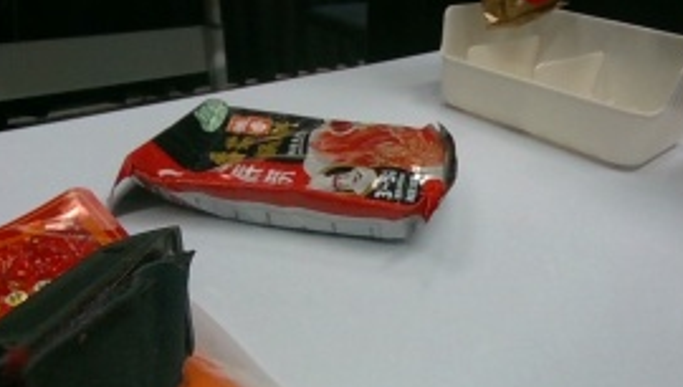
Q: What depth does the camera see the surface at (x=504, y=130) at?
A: Around 507 millimeters.
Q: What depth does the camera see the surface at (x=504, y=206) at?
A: Around 376 millimeters.
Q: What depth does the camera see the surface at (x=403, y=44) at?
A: Around 1692 millimeters.
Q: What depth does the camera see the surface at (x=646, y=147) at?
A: Around 423 millimeters.
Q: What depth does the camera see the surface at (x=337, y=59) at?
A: Around 2954 millimeters.
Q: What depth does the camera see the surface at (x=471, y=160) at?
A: Around 442 millimeters.
